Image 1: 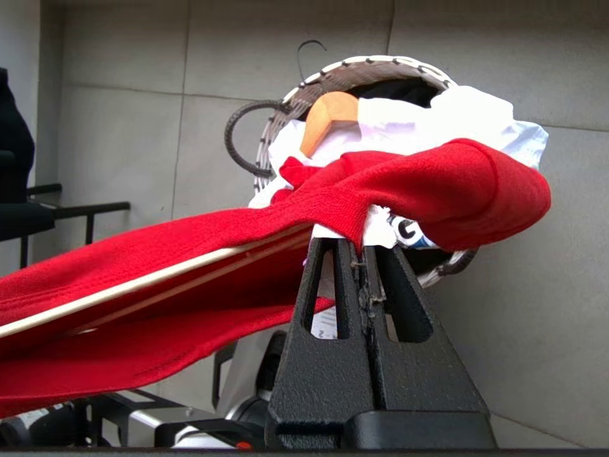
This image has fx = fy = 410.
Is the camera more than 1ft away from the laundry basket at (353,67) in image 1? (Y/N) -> Y
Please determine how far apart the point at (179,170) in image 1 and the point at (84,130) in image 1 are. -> Approximately 1.6ft.
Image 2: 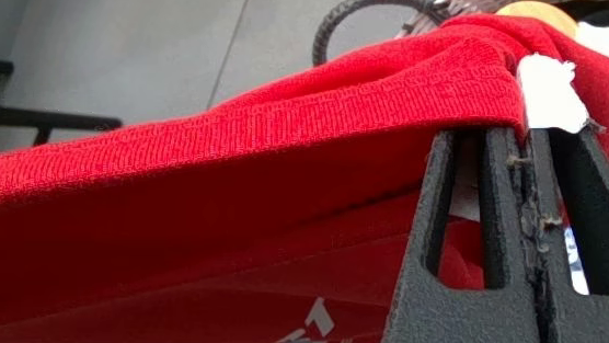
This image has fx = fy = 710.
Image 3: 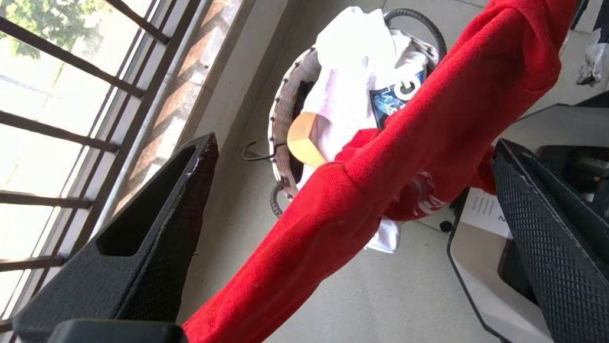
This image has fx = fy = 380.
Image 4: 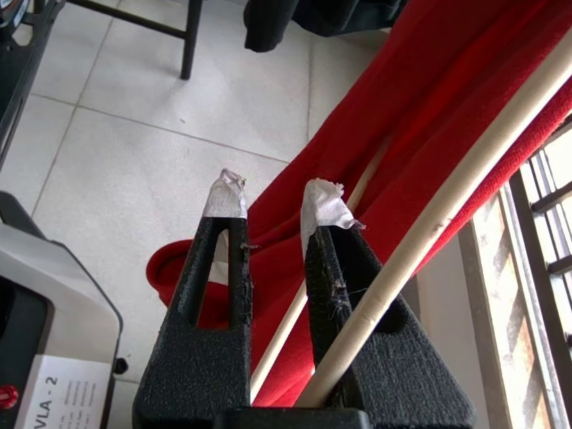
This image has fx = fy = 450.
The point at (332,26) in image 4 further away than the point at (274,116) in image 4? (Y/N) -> N
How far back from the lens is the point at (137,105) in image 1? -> Looks like 4.4ft.
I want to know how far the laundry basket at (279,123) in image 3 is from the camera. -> Maybe 2.5ft.
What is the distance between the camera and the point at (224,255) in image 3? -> 3.6ft from the camera.
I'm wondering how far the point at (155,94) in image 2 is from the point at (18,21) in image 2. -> roughly 1.6ft
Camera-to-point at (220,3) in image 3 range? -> That's 2.9ft.
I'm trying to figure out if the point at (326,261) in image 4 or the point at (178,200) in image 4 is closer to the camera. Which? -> The point at (326,261) in image 4 sits closer.
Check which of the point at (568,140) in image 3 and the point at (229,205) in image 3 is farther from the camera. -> The point at (229,205) in image 3 sits farther back.
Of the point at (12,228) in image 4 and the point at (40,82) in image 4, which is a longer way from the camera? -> The point at (40,82) in image 4 is further.
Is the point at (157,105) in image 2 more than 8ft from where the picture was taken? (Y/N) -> N
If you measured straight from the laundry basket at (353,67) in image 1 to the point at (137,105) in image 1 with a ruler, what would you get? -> Straight line: 3.2ft.
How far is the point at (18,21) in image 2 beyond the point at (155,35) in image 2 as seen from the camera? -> That's about 0.9ft.
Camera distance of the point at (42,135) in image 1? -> 4.9ft or so.
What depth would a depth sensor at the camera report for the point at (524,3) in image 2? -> Estimated at 1.8ft.
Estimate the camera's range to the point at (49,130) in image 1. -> Estimated at 5.0ft.
